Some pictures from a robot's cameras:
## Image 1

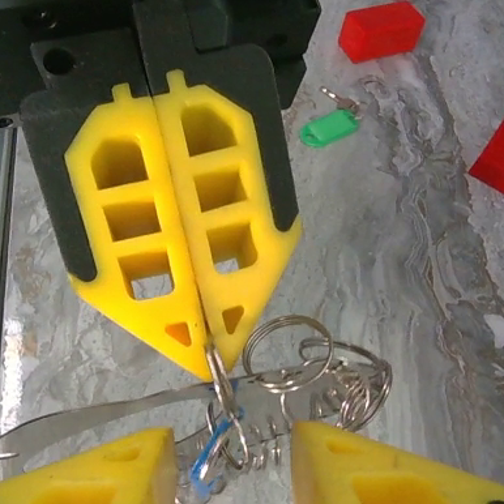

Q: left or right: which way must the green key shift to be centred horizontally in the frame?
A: Left
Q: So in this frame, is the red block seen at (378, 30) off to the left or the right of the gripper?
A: Right
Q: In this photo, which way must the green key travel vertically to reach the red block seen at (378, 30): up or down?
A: Up
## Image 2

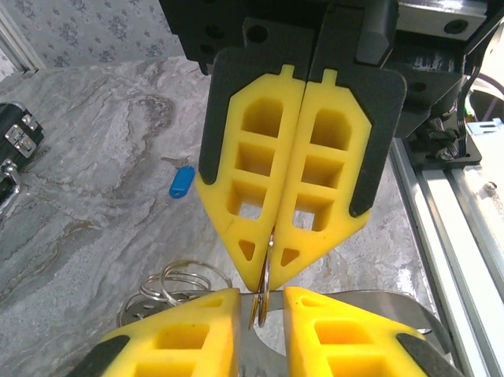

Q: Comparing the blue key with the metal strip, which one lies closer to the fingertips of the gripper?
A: The metal strip
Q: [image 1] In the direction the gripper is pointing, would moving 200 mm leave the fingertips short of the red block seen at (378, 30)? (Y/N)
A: Y
